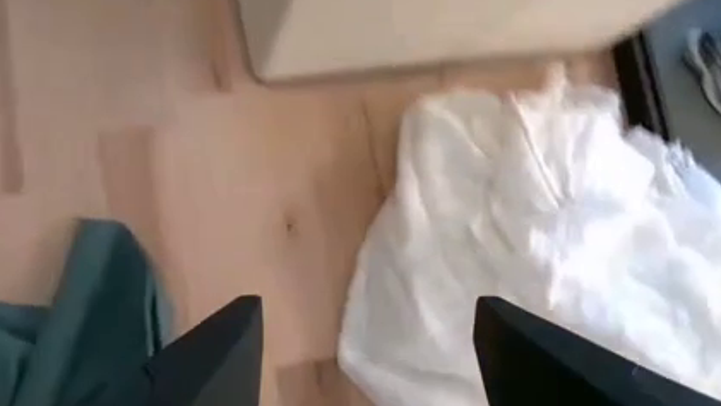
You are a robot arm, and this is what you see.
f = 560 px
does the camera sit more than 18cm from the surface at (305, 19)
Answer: Yes.
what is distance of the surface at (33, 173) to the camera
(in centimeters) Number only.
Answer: 31.4
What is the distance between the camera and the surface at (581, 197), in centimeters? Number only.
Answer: 35.8
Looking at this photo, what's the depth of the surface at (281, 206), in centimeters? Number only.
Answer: 36.0
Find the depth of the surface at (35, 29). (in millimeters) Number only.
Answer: 331
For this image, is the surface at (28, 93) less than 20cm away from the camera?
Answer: No.
